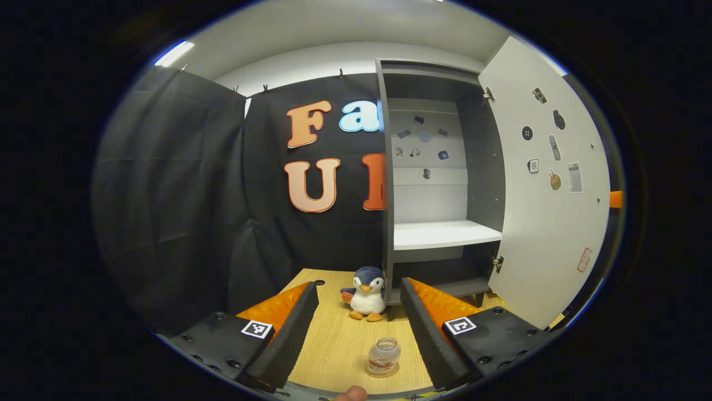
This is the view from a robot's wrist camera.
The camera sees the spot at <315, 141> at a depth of 919 mm.
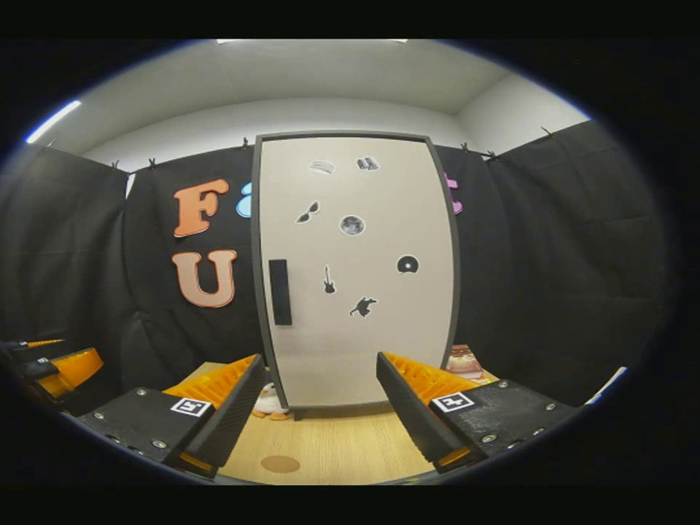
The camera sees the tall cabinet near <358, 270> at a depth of 396 mm.
